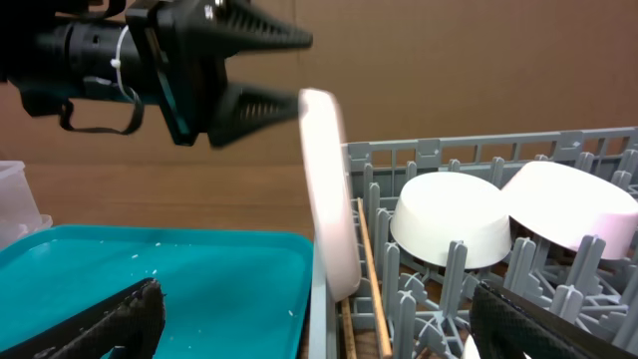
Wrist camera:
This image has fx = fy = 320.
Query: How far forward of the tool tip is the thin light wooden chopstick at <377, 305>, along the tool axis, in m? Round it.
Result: 0.13 metres
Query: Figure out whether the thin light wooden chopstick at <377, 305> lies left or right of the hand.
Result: Right
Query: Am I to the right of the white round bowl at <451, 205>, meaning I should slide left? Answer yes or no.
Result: No
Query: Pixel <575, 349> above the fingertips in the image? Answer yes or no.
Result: No
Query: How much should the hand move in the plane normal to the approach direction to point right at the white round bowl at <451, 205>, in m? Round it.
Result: Right by 0.12 metres, down by 0.08 metres
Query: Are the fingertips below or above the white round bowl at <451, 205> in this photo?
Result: Below
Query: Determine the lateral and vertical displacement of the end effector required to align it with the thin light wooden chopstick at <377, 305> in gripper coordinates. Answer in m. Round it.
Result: Right by 0.05 metres, down by 0.14 metres
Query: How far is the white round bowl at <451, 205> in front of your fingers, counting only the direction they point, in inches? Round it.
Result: 7 inches
